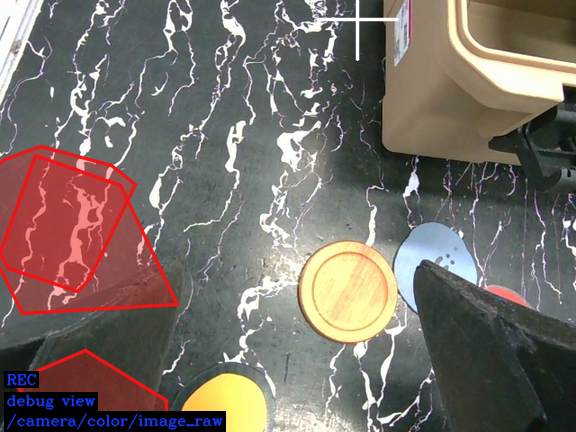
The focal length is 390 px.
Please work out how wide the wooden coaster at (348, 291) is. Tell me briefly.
Somewhere near 0.090 m.
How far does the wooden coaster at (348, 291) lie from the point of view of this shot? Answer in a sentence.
It's 0.346 m away.
